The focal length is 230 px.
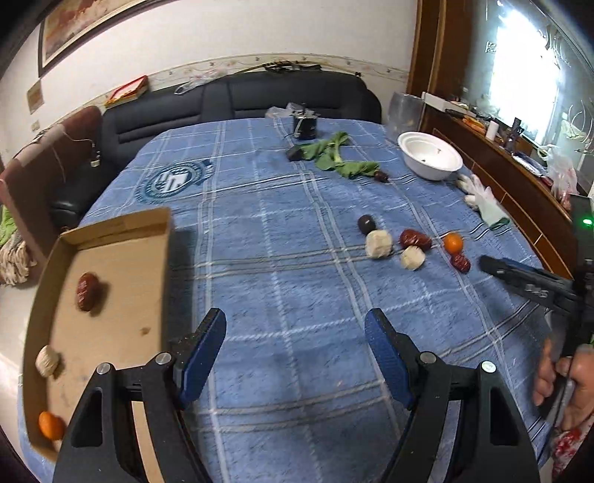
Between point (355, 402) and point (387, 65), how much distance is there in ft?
5.86

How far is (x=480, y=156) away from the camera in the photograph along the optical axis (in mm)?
601

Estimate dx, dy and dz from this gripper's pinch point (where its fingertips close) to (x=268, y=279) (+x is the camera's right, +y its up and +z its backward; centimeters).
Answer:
(-2.8, 0.5, -10.1)

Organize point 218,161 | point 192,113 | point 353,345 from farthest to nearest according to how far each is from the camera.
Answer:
point 192,113 → point 218,161 → point 353,345

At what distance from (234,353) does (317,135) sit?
0.50 metres

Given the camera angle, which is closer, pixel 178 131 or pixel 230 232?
pixel 230 232

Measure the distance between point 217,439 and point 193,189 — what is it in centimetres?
34.4

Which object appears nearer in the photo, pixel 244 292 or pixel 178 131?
pixel 244 292

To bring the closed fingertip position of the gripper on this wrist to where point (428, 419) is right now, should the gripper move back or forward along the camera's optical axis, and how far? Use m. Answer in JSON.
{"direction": "back", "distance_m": 0.088}

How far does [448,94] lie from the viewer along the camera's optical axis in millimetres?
793

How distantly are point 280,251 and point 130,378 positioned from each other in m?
0.21

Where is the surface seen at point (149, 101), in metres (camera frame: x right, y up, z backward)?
(-0.892, 0.909, -0.955)

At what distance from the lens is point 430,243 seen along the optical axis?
25.4 cm

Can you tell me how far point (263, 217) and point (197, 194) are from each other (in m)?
0.12

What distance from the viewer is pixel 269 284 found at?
22.8 centimetres

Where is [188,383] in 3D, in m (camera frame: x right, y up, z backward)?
(-0.037, -0.046, -0.063)

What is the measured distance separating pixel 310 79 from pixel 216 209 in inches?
47.44

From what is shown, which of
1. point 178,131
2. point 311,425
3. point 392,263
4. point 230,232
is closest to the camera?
point 311,425

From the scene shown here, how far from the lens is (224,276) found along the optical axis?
23.0cm

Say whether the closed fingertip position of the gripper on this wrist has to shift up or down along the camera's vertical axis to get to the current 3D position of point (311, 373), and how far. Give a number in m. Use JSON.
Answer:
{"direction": "down", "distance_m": 0.067}

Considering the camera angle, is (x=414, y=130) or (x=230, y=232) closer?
(x=230, y=232)

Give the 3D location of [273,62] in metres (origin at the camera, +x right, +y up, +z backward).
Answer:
(-0.140, 1.187, -1.077)

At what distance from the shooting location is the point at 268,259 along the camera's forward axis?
24.9 centimetres

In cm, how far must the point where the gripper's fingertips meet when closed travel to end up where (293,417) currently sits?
9.6

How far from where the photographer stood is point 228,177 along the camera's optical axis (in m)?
0.36

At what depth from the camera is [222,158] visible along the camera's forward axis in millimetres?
413

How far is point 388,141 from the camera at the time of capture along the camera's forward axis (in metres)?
0.51
